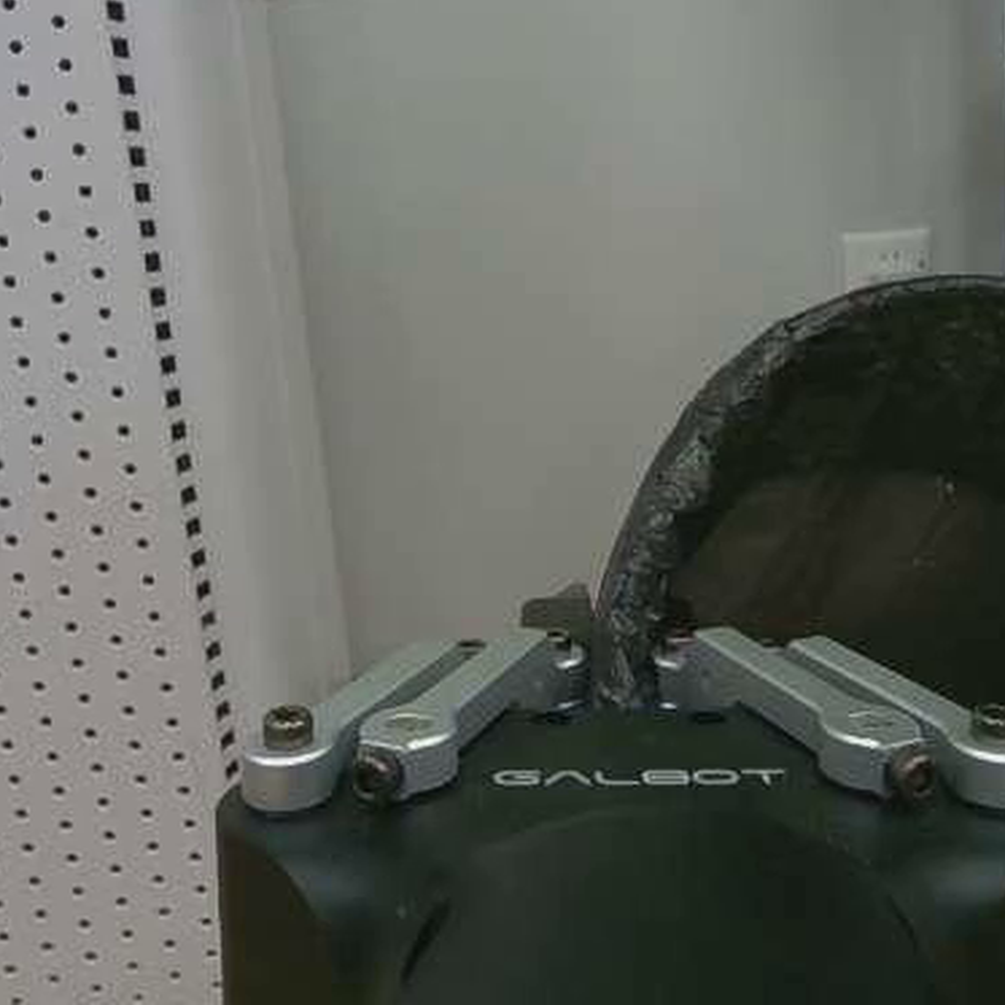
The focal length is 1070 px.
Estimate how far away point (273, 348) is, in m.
0.449
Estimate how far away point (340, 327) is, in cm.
92.8
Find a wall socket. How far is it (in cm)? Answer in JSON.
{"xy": [879, 257], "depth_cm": 97.2}
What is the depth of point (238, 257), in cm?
42.6
